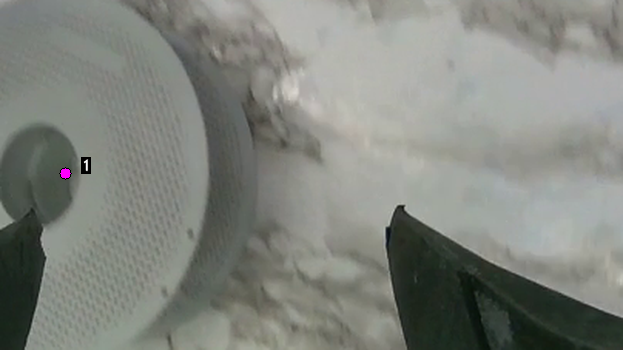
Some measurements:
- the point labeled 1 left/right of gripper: Left.
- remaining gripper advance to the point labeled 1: 13.2 cm.
